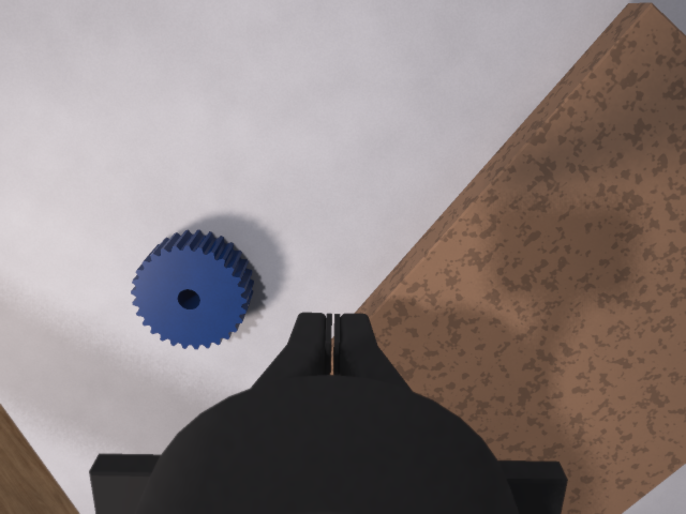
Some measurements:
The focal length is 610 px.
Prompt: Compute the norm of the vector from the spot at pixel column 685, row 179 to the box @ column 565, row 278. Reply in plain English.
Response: ~58 mm

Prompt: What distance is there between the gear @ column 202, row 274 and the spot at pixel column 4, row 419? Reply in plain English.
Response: My estimate is 1403 mm.

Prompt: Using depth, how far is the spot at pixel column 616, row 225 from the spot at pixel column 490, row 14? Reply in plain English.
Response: Roughly 96 mm.

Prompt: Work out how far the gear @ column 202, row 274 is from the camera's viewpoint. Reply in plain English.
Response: Depth: 255 mm.

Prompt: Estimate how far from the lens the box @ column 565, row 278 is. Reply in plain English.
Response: Estimated at 250 mm.

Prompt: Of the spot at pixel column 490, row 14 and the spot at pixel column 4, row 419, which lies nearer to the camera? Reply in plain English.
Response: The spot at pixel column 490, row 14 is closer.

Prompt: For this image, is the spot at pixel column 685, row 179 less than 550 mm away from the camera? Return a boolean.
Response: true

